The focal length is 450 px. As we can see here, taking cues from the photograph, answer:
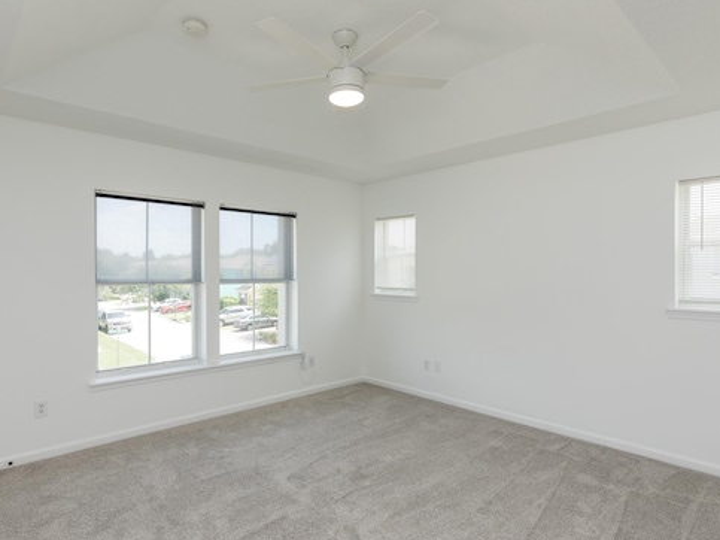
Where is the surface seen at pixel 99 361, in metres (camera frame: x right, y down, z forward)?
(-2.19, 0.77, 3.59)

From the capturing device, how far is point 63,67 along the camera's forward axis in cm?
283

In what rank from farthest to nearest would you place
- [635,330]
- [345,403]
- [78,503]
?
[345,403] → [635,330] → [78,503]

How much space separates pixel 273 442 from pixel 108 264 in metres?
2.02

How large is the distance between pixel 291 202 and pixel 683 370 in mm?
3741

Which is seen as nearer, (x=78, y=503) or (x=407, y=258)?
(x=78, y=503)

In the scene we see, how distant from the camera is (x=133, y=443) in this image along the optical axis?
3.50 metres

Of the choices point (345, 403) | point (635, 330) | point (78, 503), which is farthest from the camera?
point (345, 403)

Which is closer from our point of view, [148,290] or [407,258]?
[148,290]

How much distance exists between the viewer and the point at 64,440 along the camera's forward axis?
3.30 metres

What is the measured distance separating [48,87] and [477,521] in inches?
147

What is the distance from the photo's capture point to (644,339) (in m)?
3.55

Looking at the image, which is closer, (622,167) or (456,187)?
(622,167)

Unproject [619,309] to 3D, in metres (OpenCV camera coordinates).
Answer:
(2.05, 0.32, 3.67)

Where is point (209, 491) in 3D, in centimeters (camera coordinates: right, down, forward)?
(-97, 141, 277)

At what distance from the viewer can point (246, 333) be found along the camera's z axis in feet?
15.1

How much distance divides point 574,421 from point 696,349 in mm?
1080

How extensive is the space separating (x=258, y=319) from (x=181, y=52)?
2.61m

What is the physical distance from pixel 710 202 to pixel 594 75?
4.08ft

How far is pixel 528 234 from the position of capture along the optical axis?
13.8 ft

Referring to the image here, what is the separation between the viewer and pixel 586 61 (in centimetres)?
314

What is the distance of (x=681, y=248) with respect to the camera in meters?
3.44

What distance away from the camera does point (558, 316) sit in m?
4.01
